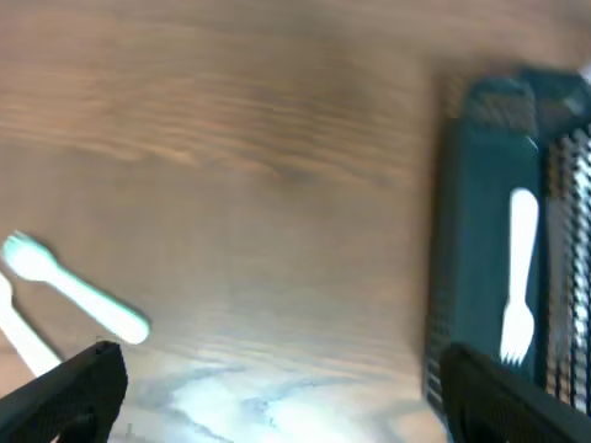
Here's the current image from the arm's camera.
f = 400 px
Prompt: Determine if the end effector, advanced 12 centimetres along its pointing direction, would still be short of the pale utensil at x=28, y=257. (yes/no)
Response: yes

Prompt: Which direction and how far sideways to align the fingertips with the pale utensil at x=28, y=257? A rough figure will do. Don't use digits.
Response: left: twenty-three centimetres

